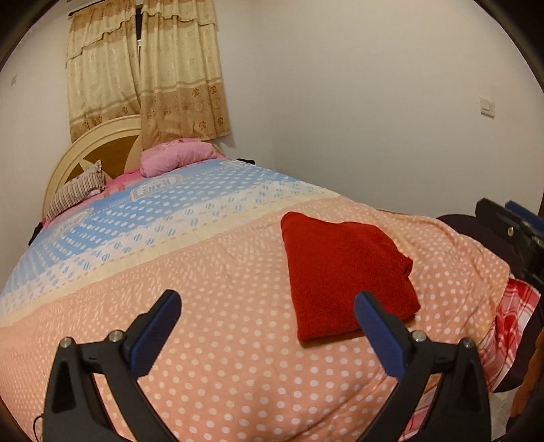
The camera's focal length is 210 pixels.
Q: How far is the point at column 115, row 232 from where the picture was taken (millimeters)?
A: Estimated at 555 mm.
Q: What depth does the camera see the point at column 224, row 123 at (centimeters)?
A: Close to 164.5 cm.
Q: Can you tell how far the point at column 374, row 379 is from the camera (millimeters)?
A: Close to 175 mm.
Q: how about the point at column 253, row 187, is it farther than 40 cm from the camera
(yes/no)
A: yes
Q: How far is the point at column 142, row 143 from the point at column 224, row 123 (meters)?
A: I'd say 0.734 m.
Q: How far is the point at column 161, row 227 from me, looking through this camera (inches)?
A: The point at column 161, row 227 sits about 21.4 in away.
